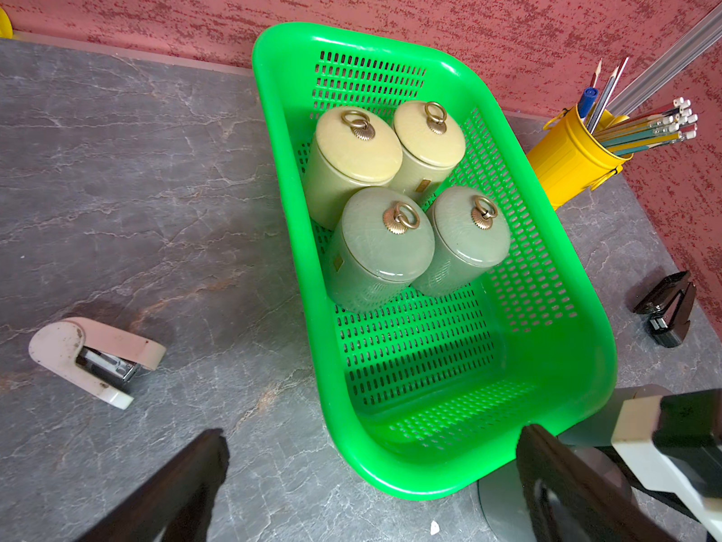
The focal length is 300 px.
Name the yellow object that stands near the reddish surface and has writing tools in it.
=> A small bucket used as a pencil holder
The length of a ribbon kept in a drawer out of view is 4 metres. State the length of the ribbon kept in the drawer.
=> The ribbon is 4 metres long.
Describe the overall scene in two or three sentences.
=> A green plastic basket holding four lidded canisters, two cream and two grey-green, sits on a grey marbled surface. A pale pink stapler lies to its left, while a yellow bucket of pencils and a small black object are to its right. A reddish textured surface runs along the back, and dark gripper parts show at the bottom edge.
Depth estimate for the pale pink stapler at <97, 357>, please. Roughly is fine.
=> 0.21 m
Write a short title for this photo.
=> Canisters in a Green Basket
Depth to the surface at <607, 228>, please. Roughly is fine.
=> 0.51 m
